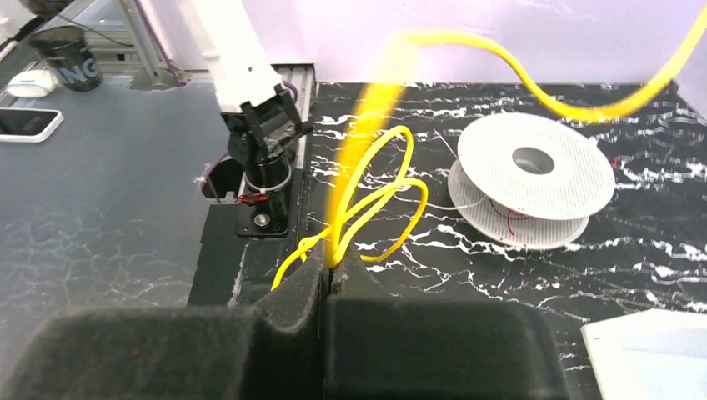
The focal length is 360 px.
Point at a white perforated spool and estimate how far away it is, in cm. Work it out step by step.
Pixel: (539, 233)
Opposite edges: (448, 188), (571, 241)
Apparent size = √((571 - 448)² + (241 - 188)²) = 134 px
Actual size ≈ 17.2 cm
Distance = focal length · actual size / apparent size = 360 · 17.2 / 134 = 46.2 cm
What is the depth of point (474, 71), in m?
0.72
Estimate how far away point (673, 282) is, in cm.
43.4
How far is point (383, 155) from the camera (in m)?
0.57
